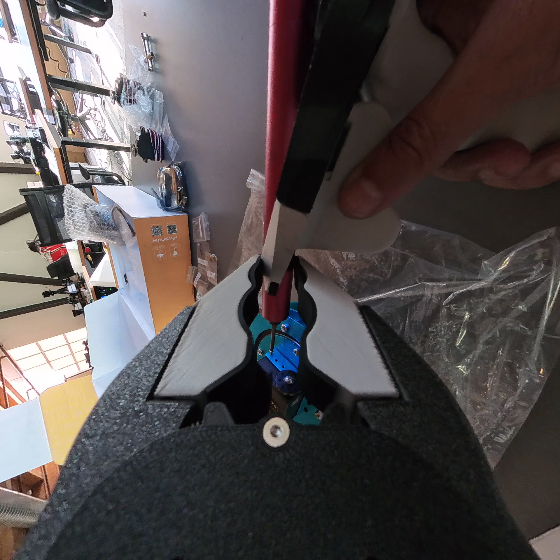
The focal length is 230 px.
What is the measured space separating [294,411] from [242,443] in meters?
0.148

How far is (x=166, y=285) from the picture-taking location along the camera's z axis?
17.22 inches

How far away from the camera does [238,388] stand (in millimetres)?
70

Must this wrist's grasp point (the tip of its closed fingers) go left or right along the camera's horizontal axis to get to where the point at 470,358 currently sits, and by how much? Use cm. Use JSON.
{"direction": "right", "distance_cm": 13.2}

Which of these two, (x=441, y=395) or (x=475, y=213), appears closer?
(x=441, y=395)

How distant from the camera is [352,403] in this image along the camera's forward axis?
0.063 m

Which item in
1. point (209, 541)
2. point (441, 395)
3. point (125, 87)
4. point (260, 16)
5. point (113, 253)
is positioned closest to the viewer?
point (209, 541)

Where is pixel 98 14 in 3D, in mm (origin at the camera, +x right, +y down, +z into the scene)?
(-1064, -1558, 1380)

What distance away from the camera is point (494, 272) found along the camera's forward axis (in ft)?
0.464

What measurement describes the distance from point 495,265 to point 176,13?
18.00 inches

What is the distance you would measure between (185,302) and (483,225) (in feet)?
1.543

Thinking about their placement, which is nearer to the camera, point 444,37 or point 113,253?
point 444,37

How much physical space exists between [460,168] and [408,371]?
0.307 ft

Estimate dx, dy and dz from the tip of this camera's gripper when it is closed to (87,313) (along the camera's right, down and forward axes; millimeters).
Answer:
(-542, 110, 508)

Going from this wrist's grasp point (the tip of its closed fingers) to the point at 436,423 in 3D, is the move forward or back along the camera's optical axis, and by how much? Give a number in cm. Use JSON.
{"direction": "back", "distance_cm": 9.6}

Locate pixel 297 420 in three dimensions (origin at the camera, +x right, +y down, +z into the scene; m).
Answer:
(0.014, 0.115, 0.193)

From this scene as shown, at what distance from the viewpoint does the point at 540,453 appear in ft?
0.488

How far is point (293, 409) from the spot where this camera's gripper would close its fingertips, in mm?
115

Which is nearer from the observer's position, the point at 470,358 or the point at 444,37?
the point at 444,37

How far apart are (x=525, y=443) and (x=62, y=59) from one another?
6.105m

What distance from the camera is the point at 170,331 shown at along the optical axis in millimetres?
82

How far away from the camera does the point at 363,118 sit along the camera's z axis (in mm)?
87

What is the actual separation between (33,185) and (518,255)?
679.1 centimetres

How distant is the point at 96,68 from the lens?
9.609 ft

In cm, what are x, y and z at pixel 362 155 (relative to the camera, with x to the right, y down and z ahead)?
(3.3, -5.0, 9.3)

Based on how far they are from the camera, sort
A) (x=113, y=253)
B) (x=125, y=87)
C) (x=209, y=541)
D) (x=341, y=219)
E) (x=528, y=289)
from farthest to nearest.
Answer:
(x=113, y=253) > (x=125, y=87) > (x=528, y=289) > (x=341, y=219) > (x=209, y=541)

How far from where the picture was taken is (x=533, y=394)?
0.472ft
